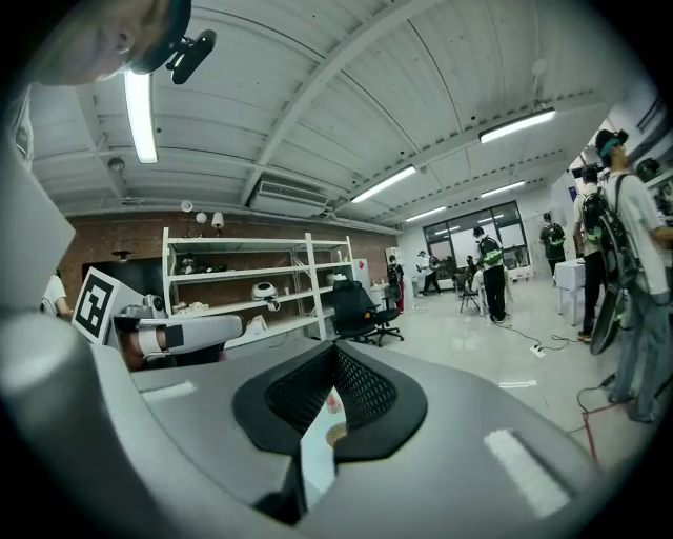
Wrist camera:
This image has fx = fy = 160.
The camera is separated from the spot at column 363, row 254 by 4.59 meters.
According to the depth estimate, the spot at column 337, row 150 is 1.93 meters from the camera.
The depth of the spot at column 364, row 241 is 4.76 meters.
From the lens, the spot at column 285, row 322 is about 2.36 meters away.
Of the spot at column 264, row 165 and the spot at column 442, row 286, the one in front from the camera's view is the spot at column 264, row 165.
